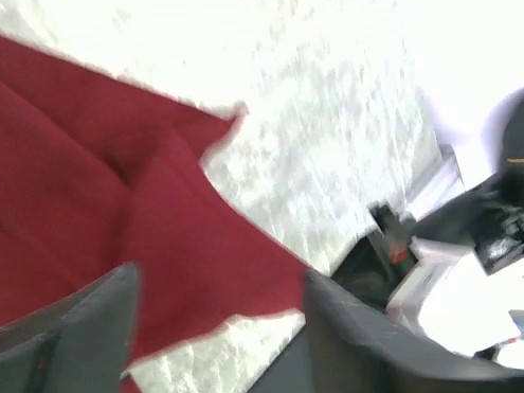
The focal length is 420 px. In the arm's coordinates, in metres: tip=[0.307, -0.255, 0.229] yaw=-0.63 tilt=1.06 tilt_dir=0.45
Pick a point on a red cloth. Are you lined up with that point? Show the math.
Red cloth: at (50, 172)
Going straight down, the gripper lands at: (47, 248)
Gap right in the image ≈ 0.003 m
Gap up in the image ≈ 0.059 m
Image right, in the arm's axes = (cos(yaw), sin(yaw)) = (cos(-0.63), sin(-0.63)) = (0.808, -0.589)
Image up, in the arm's axes = (-sin(yaw), cos(yaw)) = (0.589, 0.808)
Move = gap right × image right + gap up × image up = 0.003 × (0.808, -0.589) + 0.059 × (0.589, 0.808) = (0.037, 0.046) m
Target = tip + move = (0.307, -0.255) + (0.037, 0.046) = (0.344, -0.209) m
Length of the move = √(0.037² + 0.046²) = 0.059 m
Lined up (within 0.02 m)? 0.059 ≥ 0.02, so no
